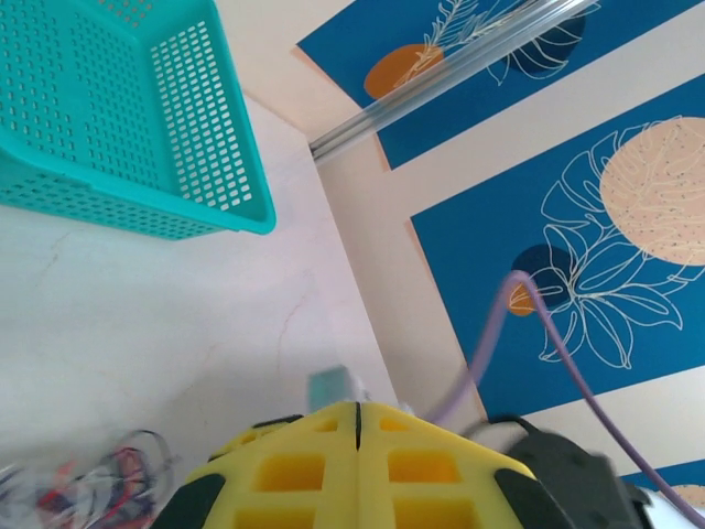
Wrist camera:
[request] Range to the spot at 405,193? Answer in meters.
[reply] 0.885 m
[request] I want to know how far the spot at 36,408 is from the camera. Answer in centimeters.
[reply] 28.1 cm
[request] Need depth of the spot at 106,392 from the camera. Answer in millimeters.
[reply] 326 mm
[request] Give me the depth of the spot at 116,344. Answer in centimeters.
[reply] 34.9 cm
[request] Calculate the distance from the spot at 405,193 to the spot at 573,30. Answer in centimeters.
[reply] 41.8 cm
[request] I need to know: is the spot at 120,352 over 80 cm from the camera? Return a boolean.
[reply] False
